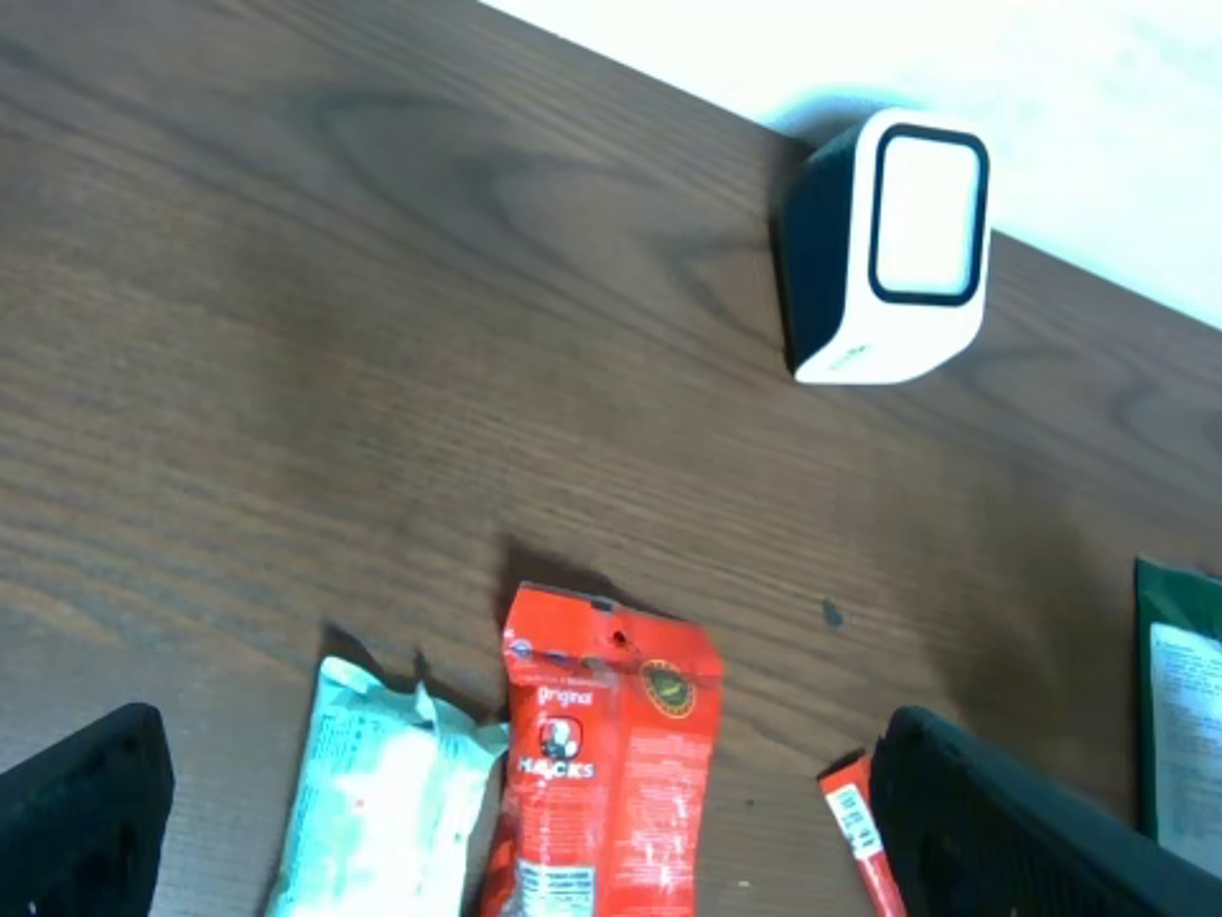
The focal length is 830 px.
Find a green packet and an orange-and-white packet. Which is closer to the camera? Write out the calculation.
Green packet: pixel (398, 750), depth ~ 31.8 cm
Orange-and-white packet: pixel (846, 780), depth ~ 41.2 cm
Compare the depths: 31.8 < 41.2
Closer to the camera: green packet
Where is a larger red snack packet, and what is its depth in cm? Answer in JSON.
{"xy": [614, 666], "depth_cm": 35.4}
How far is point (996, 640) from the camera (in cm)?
46.5
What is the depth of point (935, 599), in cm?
45.6
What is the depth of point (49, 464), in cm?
32.5
